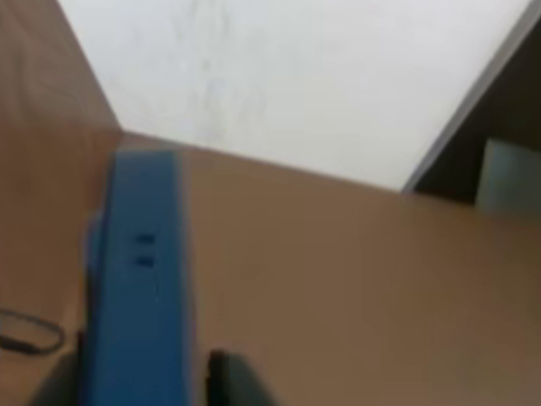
**Depth-wise, the spot at column 485, row 156 or the spot at column 331, row 100: which comes first? Tell me briefly.**
Looks like the spot at column 331, row 100.

**Find which of the spot at column 317, row 291 and the spot at column 5, row 24 lies farther from the camera. Tell me briefly.**
The spot at column 317, row 291, I'd say.

**Checking: how far is the spot at column 313, row 109 from my camera right now? Tell me briefly.**
Depth: 750 mm.

**Give the depth of the spot at column 15, row 24 relative to the camera. Tell me briefly.**
Roughly 577 mm from the viewpoint.

**I need to know: is the spot at column 249, row 50 over 500 mm from the camera?**
yes

